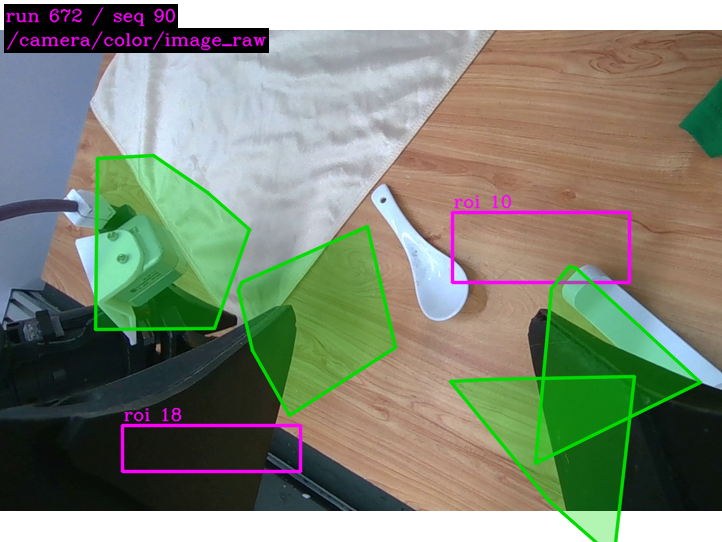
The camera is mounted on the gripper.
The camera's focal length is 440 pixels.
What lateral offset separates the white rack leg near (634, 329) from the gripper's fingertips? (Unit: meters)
0.135 to the right
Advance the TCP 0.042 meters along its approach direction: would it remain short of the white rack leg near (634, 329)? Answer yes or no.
Yes.
